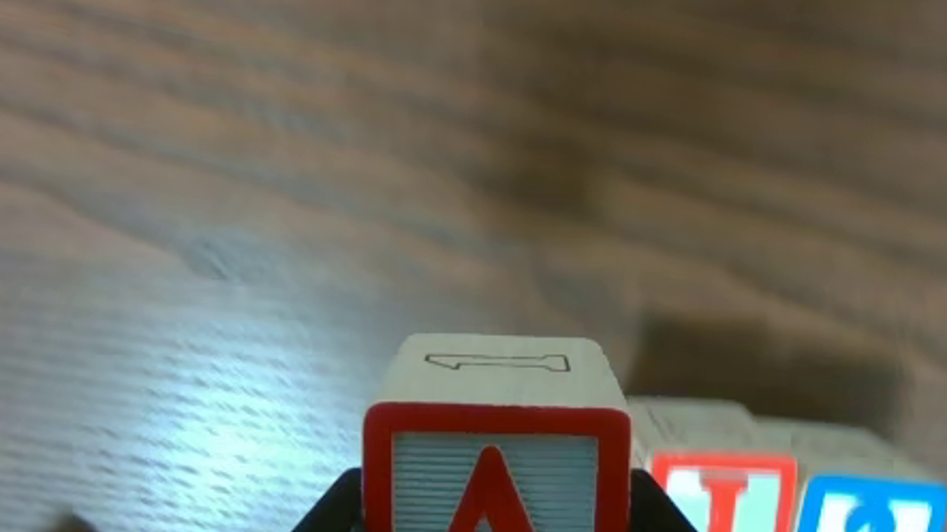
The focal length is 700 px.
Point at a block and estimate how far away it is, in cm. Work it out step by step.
Position in the image: (494, 419)
Endpoints: (363, 488), (626, 491)
Size in the image = sqrt((626 - 363)^2 + (491 - 488)^2) = 263 px
Physical size: about 3.0 cm
Distance = focal length * physical size / size in the image = 700 * 3.0 / 263 = 8.0 cm
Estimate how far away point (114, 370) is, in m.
0.159
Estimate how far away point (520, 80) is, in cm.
15.3
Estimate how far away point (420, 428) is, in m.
0.079
